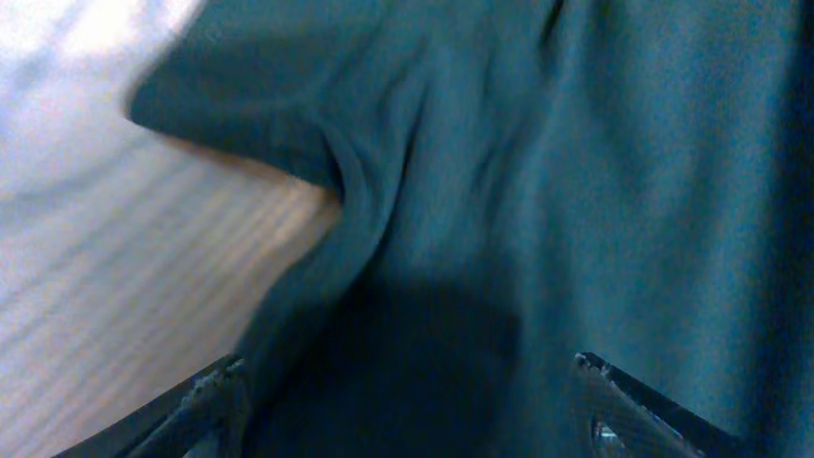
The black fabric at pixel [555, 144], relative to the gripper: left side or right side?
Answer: Right
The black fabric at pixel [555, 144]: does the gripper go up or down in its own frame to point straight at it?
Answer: Up
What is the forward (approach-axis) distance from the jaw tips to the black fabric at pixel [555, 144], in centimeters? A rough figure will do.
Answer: 6 cm
